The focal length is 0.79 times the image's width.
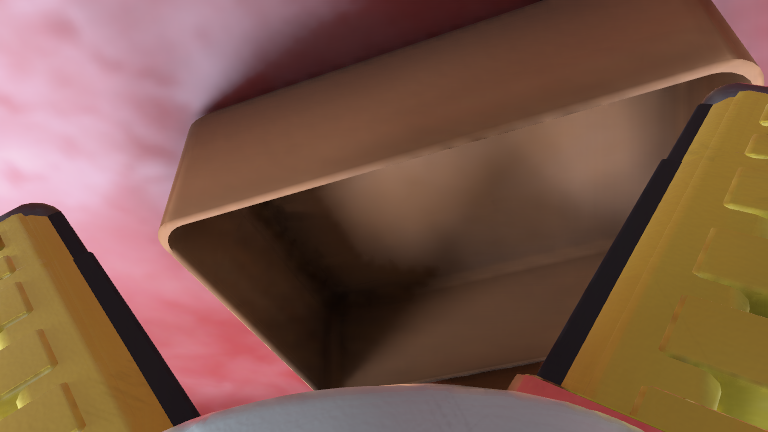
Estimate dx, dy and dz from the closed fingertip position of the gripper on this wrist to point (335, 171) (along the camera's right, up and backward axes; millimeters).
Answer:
(-11, 11, -38)

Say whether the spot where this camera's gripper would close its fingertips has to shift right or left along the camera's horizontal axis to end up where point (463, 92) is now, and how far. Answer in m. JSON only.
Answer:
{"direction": "right", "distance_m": 0.022}

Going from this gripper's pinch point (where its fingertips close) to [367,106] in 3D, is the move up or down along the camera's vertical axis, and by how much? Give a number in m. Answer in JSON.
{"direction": "up", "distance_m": 0.029}

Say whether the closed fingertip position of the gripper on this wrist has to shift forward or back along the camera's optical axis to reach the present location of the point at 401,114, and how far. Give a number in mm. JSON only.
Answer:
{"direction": "forward", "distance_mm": 43}

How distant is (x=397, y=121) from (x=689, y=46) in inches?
2.78

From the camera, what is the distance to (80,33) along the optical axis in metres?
0.181

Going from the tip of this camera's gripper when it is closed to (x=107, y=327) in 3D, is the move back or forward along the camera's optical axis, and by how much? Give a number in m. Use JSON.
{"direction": "back", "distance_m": 0.034}

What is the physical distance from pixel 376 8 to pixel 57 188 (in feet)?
0.460

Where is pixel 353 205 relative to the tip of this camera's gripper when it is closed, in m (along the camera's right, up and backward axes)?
(-0.010, 0.003, -0.114)

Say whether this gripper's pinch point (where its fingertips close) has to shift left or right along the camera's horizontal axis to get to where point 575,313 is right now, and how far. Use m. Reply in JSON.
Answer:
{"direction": "right", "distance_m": 0.024}

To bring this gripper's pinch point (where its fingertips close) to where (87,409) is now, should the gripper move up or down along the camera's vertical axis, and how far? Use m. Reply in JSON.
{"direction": "down", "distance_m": 0.024}

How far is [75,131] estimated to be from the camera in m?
0.209

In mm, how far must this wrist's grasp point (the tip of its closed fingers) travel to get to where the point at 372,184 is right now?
107

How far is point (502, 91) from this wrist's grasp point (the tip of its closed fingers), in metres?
0.055

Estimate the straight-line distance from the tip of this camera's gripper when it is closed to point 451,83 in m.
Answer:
0.059

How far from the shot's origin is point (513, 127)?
14.5 centimetres

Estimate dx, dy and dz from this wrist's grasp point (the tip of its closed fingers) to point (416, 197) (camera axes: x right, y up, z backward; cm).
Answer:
(1.3, 0.6, -11.2)

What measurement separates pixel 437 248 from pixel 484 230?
0.021 m

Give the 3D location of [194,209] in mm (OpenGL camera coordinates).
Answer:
(-52, 2, -169)

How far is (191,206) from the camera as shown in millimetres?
170
